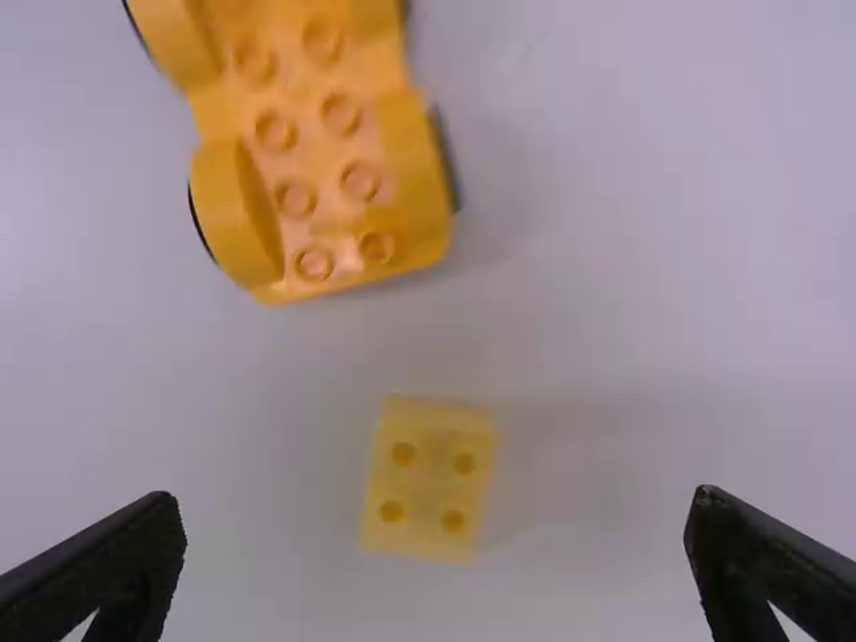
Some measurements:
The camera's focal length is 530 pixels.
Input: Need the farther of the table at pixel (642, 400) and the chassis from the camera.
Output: The table is farther.
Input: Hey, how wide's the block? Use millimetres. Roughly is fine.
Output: It measures about 33 millimeters.
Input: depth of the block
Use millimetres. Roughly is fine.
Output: Approximately 144 millimeters.
